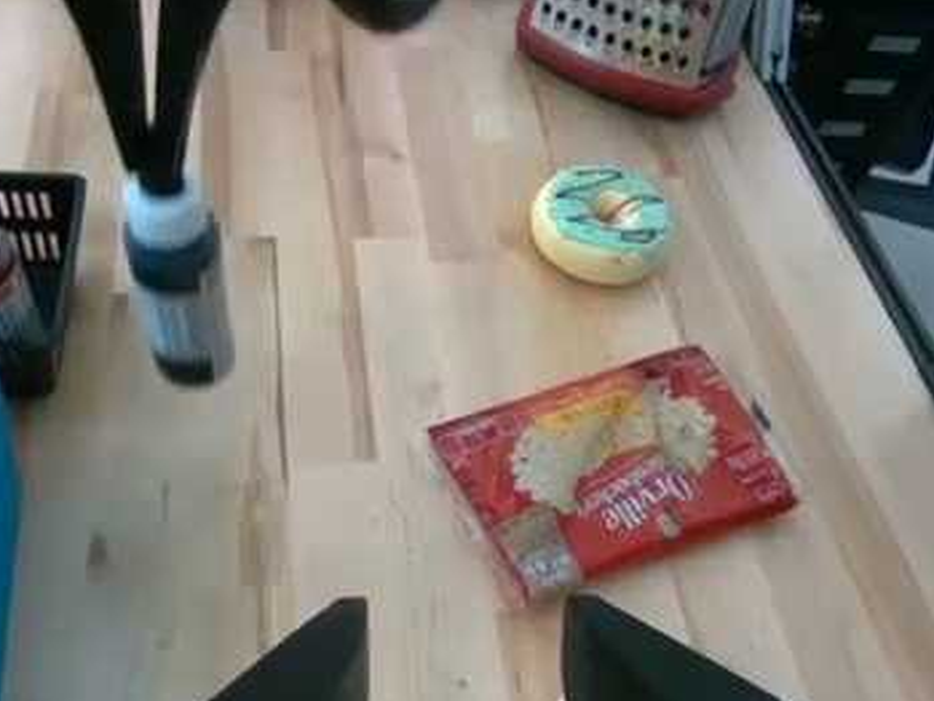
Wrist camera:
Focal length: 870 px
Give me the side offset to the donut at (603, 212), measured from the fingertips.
My estimate is 11.0 cm right.
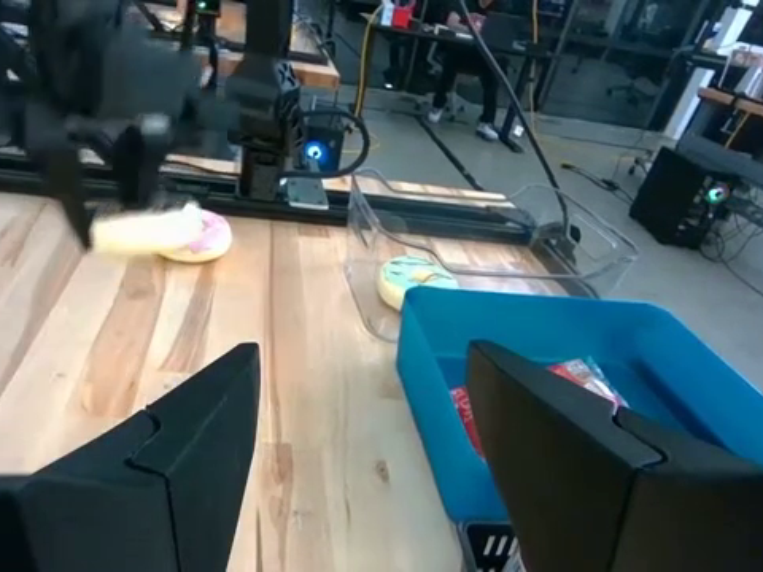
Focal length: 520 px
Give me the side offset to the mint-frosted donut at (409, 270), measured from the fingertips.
My estimate is 7.2 cm right.
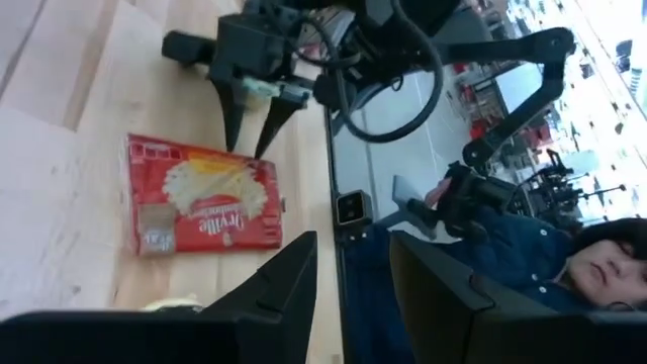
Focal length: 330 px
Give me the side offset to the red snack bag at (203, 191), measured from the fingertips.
My estimate is 12.2 cm left.
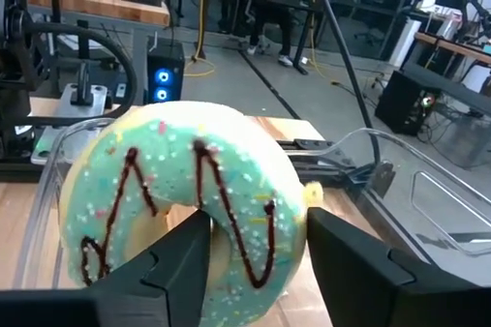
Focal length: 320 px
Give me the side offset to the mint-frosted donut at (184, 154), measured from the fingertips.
My estimate is 2.6 cm left.
